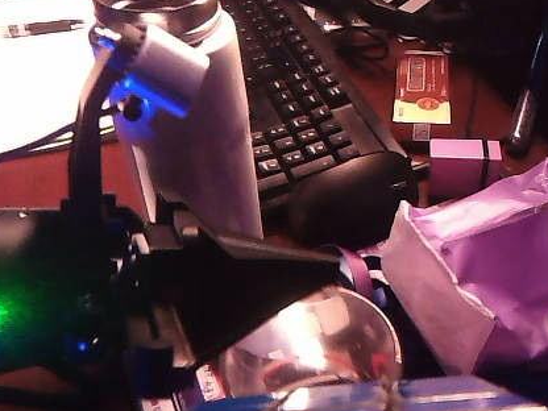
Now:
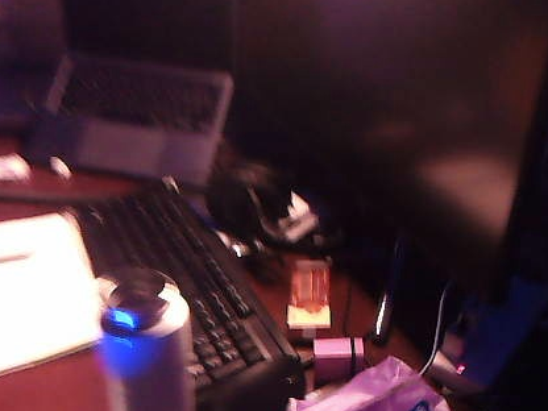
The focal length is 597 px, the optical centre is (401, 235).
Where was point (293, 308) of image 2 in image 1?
[400, 103]
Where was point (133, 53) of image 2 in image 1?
out of view
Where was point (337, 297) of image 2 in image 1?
[459, 96]
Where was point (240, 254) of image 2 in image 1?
[331, 35]
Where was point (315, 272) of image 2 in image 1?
[430, 60]
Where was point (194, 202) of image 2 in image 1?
out of view
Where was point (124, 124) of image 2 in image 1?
out of view
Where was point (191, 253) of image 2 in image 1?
[268, 26]
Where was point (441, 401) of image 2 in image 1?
out of view
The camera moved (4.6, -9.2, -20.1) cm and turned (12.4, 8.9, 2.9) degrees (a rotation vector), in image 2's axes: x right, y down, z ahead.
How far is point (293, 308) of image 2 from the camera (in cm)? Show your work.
Match in image 1: (400, 103)
Lens distortion: small
Corrected for the turn = (400, 103) rotated by (-12.4, -8.9, -2.9) degrees = (304, 236)
Parallax in y = 236 − 308 = -72 px
Pixels from centre = 236 − 235 = 1 px
Depth = (focal length × move down − pixels from centre × move ahead) ÷ parallax = (597 × (-9.2) − 1 × (-20.1)) ÷ (-72) = (-5492.4 − (-20.1)) ÷ (-72) = -5472.3 ÷ (-72) = 76.0 cm
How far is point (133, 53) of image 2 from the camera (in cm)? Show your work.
Match in image 1: out of view, so can't triangulate
Depth ≈ 110.2 cm
